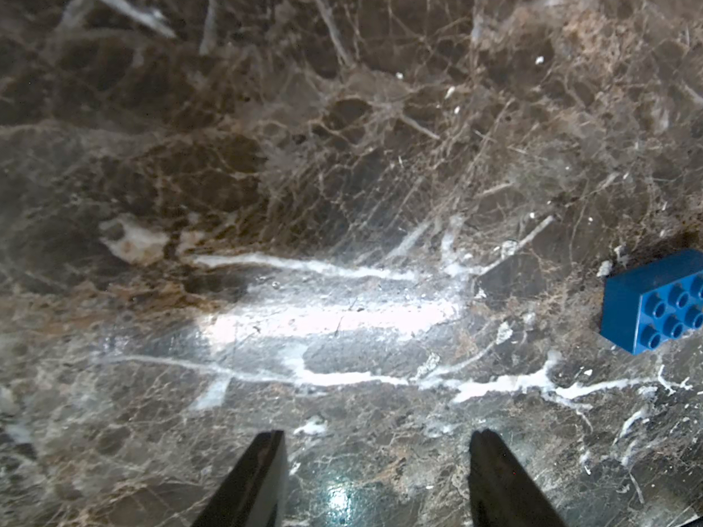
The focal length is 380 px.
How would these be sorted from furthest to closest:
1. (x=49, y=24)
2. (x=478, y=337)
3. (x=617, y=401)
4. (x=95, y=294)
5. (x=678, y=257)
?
(x=617, y=401) → (x=678, y=257) → (x=478, y=337) → (x=95, y=294) → (x=49, y=24)

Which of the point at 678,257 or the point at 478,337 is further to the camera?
the point at 678,257

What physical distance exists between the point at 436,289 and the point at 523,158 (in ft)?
0.200

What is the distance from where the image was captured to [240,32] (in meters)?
0.105

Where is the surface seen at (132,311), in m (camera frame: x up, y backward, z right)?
(-0.013, -0.122, -0.066)

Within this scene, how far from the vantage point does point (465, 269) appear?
0.514ft

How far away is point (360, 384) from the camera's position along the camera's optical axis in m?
0.159

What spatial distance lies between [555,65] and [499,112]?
0.030 m

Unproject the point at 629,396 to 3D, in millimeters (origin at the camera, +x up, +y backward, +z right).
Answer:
(-75, -228, 170)

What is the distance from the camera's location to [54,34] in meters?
0.094

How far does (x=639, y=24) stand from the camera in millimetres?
144

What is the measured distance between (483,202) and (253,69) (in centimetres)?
9.5

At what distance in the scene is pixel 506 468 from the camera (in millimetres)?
80

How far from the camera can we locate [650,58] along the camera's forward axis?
15.2 cm

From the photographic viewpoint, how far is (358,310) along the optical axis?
14.7cm

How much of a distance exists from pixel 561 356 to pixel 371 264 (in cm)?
12.2

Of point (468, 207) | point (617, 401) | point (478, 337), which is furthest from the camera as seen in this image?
point (617, 401)

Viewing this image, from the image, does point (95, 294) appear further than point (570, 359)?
No

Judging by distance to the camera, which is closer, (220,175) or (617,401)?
(220,175)

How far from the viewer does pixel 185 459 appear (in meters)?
0.145

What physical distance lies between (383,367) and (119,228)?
10.4cm

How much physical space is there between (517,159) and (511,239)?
0.032 metres

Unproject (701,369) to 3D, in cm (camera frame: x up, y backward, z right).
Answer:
(-6.6, -24.7, 23.5)
